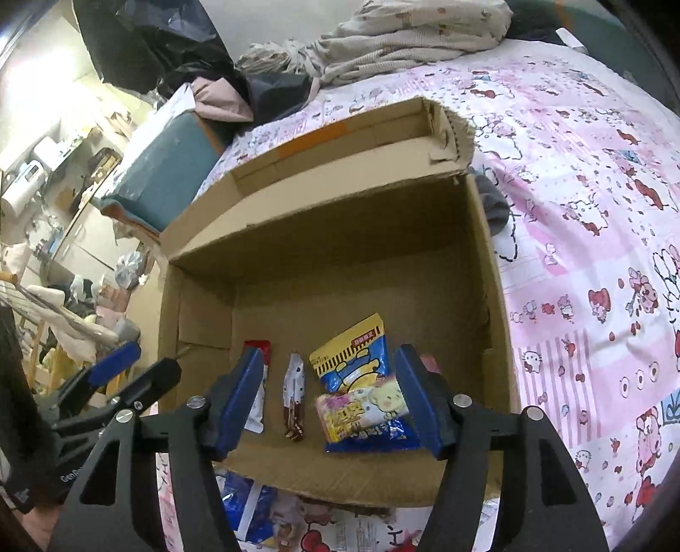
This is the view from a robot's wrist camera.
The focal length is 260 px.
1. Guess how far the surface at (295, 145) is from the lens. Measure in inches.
It's about 12.3 in away.
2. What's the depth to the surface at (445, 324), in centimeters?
Depth: 20.7 cm.
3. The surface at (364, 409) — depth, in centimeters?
Close to 17.6 cm.
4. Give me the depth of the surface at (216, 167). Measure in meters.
It's about 0.689 m away.
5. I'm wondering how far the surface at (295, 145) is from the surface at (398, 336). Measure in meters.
About 0.264 m apart.
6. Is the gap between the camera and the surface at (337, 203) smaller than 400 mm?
yes
